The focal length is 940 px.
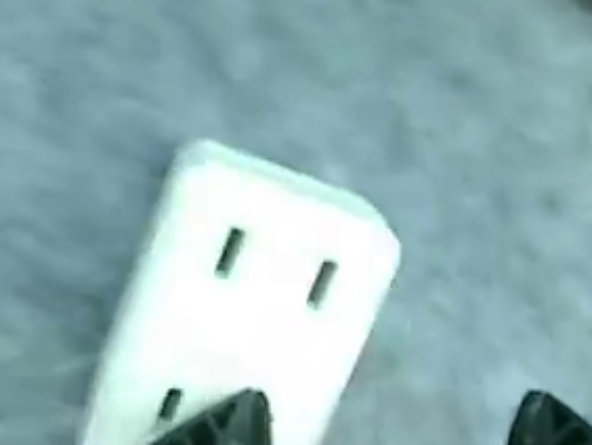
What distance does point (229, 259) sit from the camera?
0.390ft

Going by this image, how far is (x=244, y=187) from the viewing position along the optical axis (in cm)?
11.5

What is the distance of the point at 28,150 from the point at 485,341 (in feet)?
0.23

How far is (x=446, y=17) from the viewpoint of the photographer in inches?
5.10

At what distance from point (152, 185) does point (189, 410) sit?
0.03 m

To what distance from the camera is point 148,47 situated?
0.13m

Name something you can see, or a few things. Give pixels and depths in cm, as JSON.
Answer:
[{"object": "white socket", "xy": [246, 305], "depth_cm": 12.0}]

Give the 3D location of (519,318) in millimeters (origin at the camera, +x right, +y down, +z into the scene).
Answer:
(33, 14, 138)

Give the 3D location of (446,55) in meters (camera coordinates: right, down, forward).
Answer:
(0.021, -0.023, 0.130)

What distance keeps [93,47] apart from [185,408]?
0.05 meters

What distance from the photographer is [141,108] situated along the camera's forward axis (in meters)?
0.13

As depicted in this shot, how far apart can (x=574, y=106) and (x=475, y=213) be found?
0.066 ft

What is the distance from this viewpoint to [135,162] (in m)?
0.13

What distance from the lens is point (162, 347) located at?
122 mm

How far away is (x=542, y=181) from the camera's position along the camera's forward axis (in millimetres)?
134
